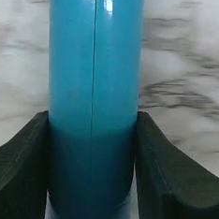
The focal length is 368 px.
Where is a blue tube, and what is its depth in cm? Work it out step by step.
Pixel: (95, 33)
Edge pixels: (50, 69), (139, 70)
Apparent span = sqrt((139 - 50)^2 + (70 - 69)^2) = 89 px
Actual span: about 3.0 cm
Depth = focal length * actual span / apparent span = 368 * 3.0 / 89 = 12.4 cm
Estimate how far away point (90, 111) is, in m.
0.121
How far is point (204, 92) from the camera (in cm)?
15.4
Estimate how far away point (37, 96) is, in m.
0.155
